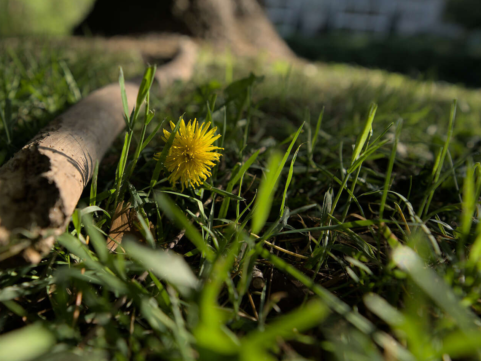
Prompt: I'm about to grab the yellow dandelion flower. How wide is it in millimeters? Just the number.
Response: 32

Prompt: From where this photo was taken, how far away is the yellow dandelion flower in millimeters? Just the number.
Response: 261

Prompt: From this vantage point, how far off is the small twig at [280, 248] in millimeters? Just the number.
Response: 253

